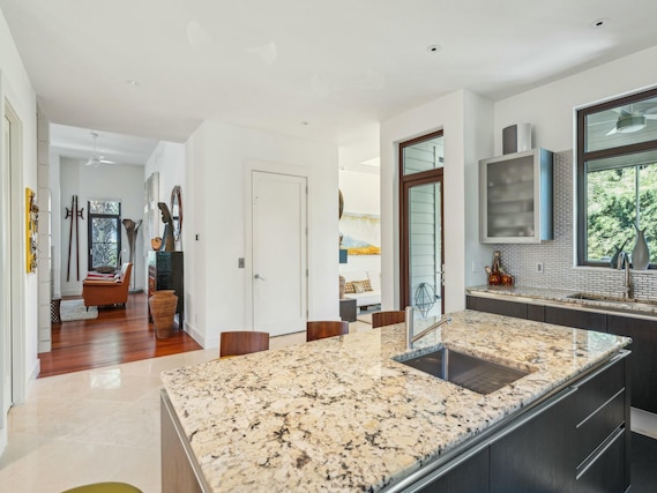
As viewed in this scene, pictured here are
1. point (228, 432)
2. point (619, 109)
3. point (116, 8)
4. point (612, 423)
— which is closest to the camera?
point (228, 432)

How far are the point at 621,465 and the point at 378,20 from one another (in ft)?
9.57

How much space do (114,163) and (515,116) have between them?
9223 millimetres

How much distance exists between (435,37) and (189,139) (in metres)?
3.74

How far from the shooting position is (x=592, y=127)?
3.27 m

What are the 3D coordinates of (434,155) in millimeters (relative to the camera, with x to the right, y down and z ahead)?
(1185, -1016, 4128)

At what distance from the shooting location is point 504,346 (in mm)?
1666

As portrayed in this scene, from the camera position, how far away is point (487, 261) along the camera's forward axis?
386cm

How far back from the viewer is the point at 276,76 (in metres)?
3.42

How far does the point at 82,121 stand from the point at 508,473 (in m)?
5.53

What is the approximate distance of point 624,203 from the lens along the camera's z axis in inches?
121

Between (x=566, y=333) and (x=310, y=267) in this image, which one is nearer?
(x=566, y=333)

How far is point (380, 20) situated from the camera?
255cm

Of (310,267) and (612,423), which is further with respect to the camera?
(310,267)

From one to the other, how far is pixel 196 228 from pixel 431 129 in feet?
10.4

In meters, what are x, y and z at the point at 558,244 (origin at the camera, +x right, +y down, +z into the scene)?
(2.14, -0.02, 3.41)

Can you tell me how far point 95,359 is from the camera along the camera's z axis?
4.29 m

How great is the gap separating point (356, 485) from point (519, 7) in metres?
2.87

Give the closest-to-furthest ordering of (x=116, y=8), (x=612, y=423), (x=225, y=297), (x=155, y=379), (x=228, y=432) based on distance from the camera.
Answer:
(x=228, y=432) < (x=612, y=423) < (x=116, y=8) < (x=155, y=379) < (x=225, y=297)

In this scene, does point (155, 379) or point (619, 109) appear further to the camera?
point (155, 379)

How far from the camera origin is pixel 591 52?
9.58 feet

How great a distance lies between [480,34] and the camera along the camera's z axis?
107 inches

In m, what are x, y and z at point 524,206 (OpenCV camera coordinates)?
(1.83, -0.38, 3.43)
